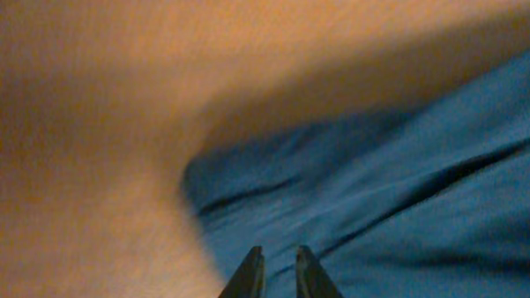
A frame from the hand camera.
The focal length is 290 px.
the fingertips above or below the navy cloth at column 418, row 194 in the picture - below
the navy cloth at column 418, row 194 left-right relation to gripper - right
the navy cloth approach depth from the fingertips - 0.09 m
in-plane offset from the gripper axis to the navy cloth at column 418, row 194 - right: 0.09 m, down: 0.03 m
